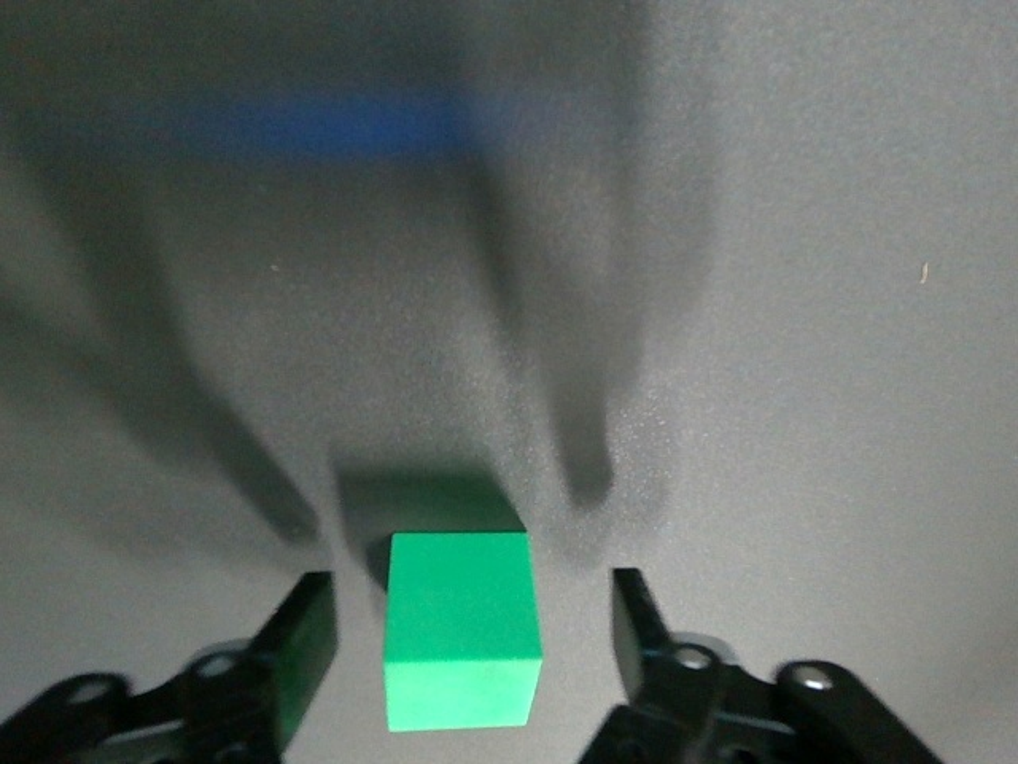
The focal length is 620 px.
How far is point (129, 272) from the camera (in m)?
0.10
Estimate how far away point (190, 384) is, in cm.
11.9
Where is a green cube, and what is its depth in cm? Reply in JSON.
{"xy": [465, 653], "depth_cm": 13.5}
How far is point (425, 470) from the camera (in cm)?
14.0
